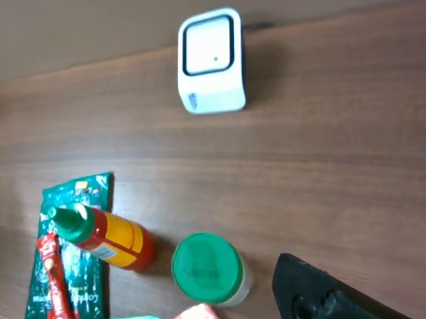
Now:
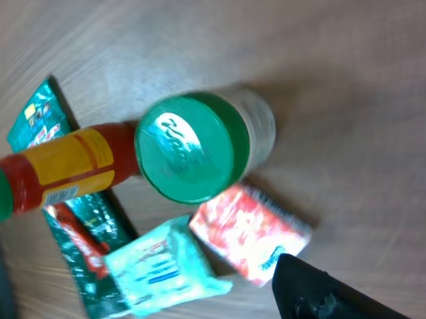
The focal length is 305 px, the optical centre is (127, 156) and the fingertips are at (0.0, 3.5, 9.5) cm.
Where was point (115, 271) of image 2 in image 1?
out of view
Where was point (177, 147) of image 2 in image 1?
[203, 261]
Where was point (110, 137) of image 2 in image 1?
[144, 236]
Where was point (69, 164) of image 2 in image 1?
[122, 236]
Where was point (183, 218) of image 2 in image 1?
out of view
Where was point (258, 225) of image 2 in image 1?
out of view
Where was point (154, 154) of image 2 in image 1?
[185, 258]
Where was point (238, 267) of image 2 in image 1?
out of view
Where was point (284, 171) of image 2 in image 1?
out of view
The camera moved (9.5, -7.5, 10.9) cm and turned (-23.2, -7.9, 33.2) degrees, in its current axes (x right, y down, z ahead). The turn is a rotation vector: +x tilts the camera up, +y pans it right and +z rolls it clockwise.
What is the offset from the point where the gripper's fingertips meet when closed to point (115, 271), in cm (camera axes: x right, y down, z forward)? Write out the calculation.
Match in image 1: out of view, so can't triangulate
Depth by eye ~ 32.5 cm
Right of the camera ~ -1.2 cm
Down from the camera ~ 12.4 cm
From the fingertips = (right, down, depth) - fingertips = (-1.2, 12.4, 32.5) - (0.0, 3.5, 9.5) = (-1.2, 8.9, 23.0) cm
Between the fingers? no
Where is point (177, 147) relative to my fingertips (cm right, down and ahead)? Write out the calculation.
Match in image 1: (203, 261)
Lens distortion: small
Without the rotation = (203, 261) rotated by (23.2, 7.9, -33.2) degrees = (257, 70)
Disparity in x = 257 - 177 = 80 px
Pixels from centre = 257 - 127 = 130 px
Depth = (focal length * move right - pixels from centre * move ahead) / disparity = (305 * 9.5 - 130 * 10.9) / 80 = (2897.5 - 1417) / 80 = 1480.5 / 80 = 18.5 cm
Right of the camera = (x - centre x) * depth / focal length = (177 - 127) * 18.5 / 305 = 3.0 cm
Down from the camera = (y - centre y) * depth / focal length = (147 - 156) * 18.5 / 305 = -0.5 cm
From the fingertips = (right, down, depth) - fingertips = (3.0, -0.5, 18.5) - (0.0, 3.5, 9.5) = (3.0, -4.0, 9.0) cm
Between the fingers? no
